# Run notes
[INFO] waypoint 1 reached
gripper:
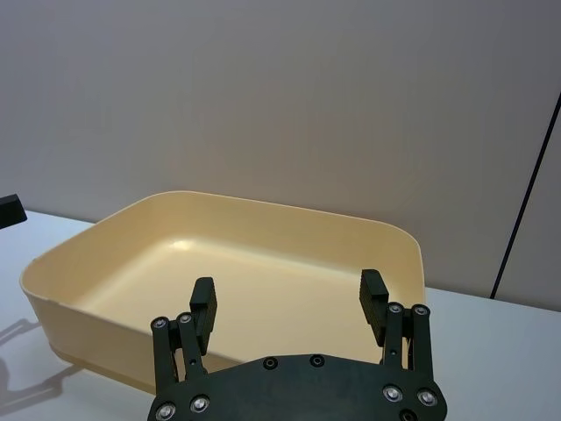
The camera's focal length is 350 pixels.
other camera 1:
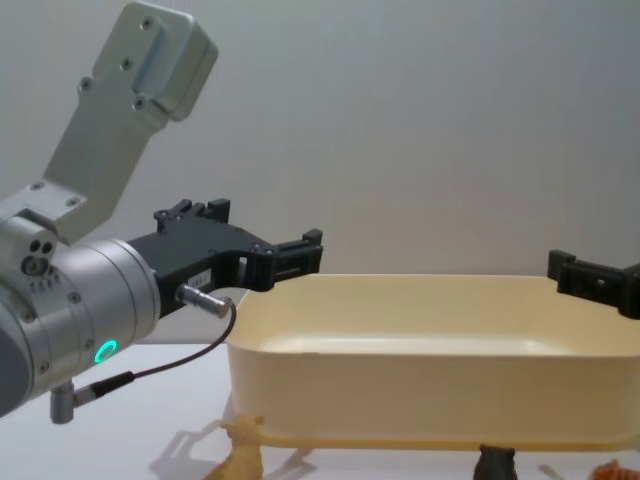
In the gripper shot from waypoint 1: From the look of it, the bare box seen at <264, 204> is 46.1 cm from the camera.
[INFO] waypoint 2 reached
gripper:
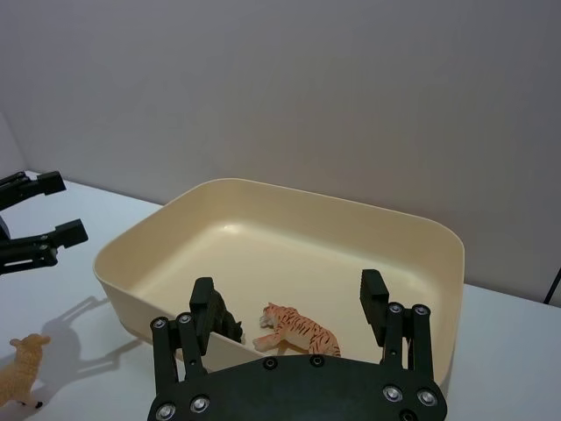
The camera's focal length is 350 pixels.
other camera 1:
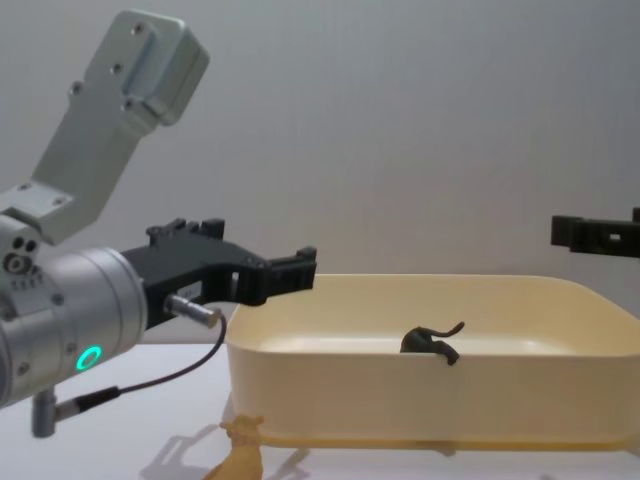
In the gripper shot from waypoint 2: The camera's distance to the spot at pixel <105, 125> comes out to 59.3 cm.
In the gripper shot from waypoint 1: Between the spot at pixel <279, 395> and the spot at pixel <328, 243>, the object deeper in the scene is the spot at pixel <328, 243>.
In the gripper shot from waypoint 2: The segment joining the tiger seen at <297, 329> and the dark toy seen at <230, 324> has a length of 7.2 cm.
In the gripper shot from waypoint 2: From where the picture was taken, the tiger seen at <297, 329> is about 34.6 cm away.
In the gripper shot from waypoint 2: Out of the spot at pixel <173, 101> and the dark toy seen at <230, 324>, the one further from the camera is the spot at pixel <173, 101>.
